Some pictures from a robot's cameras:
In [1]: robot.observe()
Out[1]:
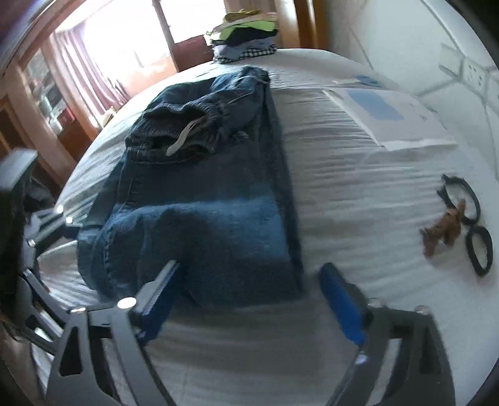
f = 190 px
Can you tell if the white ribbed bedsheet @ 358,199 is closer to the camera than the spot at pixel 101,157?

Yes

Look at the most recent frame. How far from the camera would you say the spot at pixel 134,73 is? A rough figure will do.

About 265 cm

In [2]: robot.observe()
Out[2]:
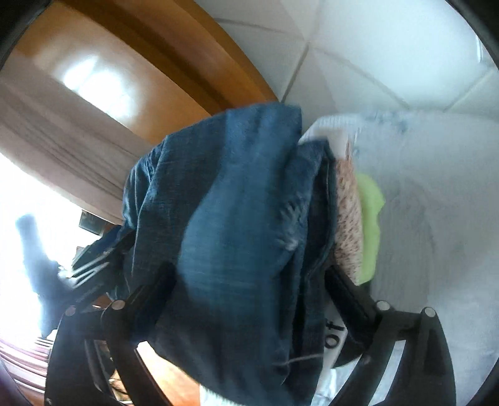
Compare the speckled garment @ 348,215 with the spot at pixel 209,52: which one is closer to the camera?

The speckled garment @ 348,215

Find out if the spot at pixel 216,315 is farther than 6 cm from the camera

Yes

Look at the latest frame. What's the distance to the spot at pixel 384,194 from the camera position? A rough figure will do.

About 23 cm

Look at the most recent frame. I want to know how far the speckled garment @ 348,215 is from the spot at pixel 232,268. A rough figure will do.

About 7 cm

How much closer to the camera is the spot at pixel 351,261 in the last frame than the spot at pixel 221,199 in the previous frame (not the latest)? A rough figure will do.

5 cm

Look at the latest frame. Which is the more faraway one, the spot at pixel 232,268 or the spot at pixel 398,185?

The spot at pixel 398,185

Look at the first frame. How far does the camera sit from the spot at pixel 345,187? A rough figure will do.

About 15 cm

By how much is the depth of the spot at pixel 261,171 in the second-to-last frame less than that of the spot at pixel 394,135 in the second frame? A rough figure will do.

9 cm

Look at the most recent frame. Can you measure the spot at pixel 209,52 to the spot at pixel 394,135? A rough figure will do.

About 40 cm

